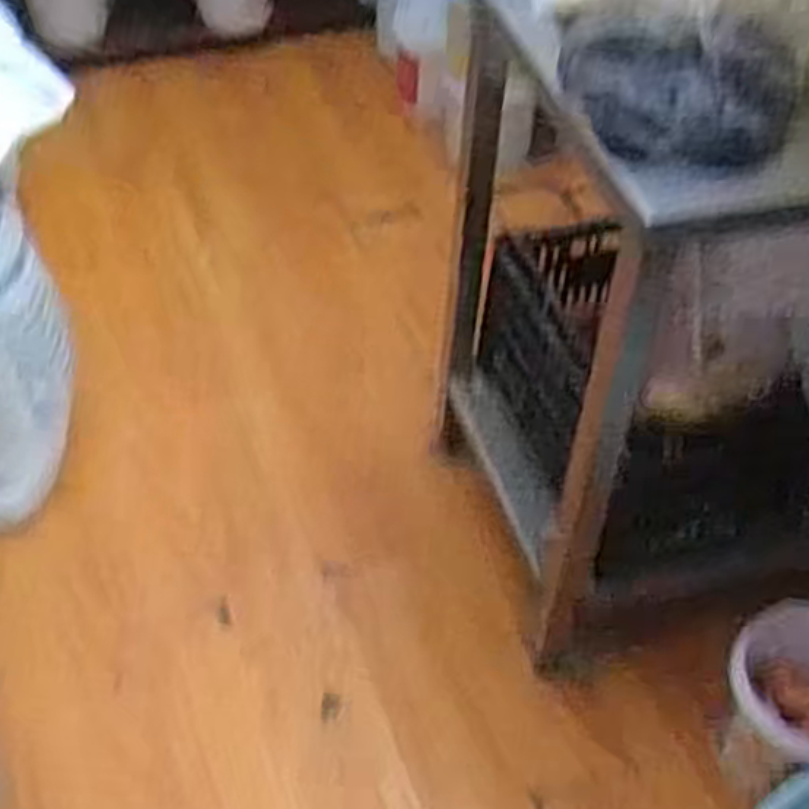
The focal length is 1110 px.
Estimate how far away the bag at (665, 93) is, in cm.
100.3
